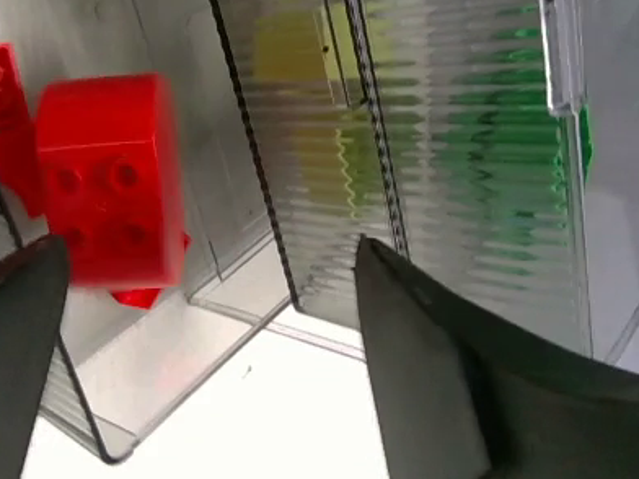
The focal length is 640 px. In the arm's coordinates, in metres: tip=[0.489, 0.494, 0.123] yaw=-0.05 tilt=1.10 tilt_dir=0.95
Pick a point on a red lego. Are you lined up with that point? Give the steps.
Red lego: at (108, 145)
Going straight down, the gripper lands at: (158, 242)
Error right in the image ~ -0.013 m
Error up in the image ~ 0.024 m
Image right, in the arm's axes = (cos(yaw), sin(yaw)) = (cos(-0.05), sin(-0.05)) = (0.999, -0.050)
Image up, in the arm's axes = (-sin(yaw), cos(yaw)) = (0.050, 0.999)
Move = error right * image right + error up * image up = -0.013 * (0.999, -0.050) + 0.024 * (0.050, 0.999) = (-0.012, 0.025) m
Goal = tip + move = (0.489, 0.494) + (-0.012, 0.025) = (0.477, 0.519) m
Distance to move = sqrt((-0.012)**2 + 0.025**2) = 0.028 m
Lined up (within 0.02 m)? 0.028 >= 0.02, so no
